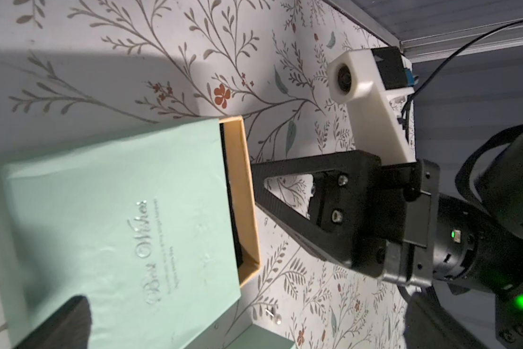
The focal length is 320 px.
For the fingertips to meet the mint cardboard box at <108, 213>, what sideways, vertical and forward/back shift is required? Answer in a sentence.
Shift 5.0 centimetres left, 1.0 centimetres up and 2.8 centimetres forward.
